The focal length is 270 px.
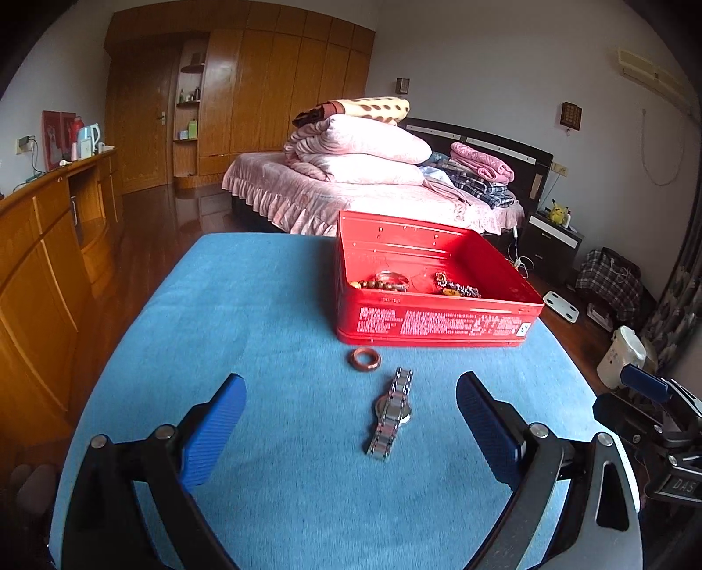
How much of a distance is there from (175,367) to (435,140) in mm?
3167

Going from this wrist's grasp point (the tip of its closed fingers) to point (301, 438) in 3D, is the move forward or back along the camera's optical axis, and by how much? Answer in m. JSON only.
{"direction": "forward", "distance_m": 0.051}

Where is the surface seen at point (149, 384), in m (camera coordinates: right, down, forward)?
(-0.183, 0.078, 0.185)

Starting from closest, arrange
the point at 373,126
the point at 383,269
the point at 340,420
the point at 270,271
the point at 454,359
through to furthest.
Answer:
the point at 340,420, the point at 454,359, the point at 270,271, the point at 383,269, the point at 373,126

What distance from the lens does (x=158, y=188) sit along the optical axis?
2.653 meters

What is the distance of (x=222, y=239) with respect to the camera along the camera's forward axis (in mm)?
427

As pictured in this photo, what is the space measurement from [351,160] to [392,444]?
1.158 meters

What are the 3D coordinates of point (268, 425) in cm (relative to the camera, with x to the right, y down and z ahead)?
(-6.4, 9.8, 18.5)

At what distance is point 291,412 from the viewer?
19.9 centimetres

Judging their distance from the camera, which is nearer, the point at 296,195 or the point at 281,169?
the point at 296,195

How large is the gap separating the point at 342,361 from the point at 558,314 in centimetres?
179.2

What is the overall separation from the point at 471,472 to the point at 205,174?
11.468 feet

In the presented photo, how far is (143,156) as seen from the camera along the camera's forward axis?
2.325 metres

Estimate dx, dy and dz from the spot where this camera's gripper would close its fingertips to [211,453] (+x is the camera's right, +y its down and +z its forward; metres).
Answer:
(-0.047, 0.018, -0.059)

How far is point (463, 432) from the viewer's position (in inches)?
7.77

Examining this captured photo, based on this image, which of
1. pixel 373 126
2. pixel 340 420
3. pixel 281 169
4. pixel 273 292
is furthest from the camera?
pixel 281 169

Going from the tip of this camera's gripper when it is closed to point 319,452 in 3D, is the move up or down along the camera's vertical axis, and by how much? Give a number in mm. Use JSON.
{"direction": "down", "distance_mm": 78}

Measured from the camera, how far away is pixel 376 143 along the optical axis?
1.077 meters

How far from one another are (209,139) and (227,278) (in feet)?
10.343

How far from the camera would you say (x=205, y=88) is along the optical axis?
1.997 metres

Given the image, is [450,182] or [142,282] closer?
[142,282]

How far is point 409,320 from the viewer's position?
0.257m

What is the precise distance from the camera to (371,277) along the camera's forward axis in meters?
0.385

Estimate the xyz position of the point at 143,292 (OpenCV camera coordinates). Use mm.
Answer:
(-1041, -30, 1057)

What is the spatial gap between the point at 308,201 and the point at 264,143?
2506mm

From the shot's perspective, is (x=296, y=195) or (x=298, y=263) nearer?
(x=298, y=263)

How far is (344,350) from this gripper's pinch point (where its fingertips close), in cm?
13.4
